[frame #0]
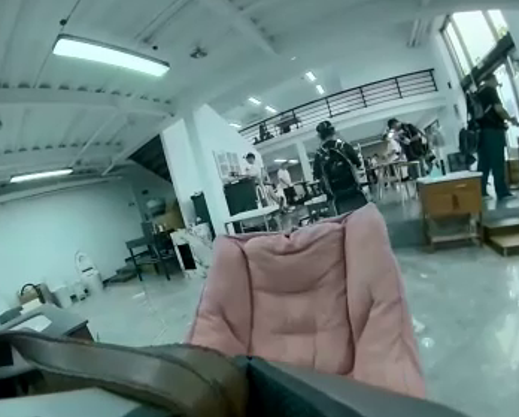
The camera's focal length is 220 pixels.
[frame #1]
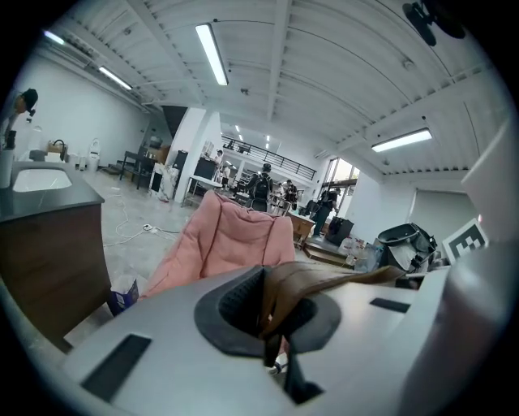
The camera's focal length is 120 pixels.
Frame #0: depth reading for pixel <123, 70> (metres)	2.3
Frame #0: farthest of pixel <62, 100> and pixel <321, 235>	pixel <62, 100>
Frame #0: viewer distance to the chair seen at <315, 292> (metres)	0.7
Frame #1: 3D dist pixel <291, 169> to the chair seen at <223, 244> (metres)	5.0
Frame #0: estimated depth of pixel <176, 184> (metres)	4.0
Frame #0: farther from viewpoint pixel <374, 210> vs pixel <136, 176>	pixel <136, 176>
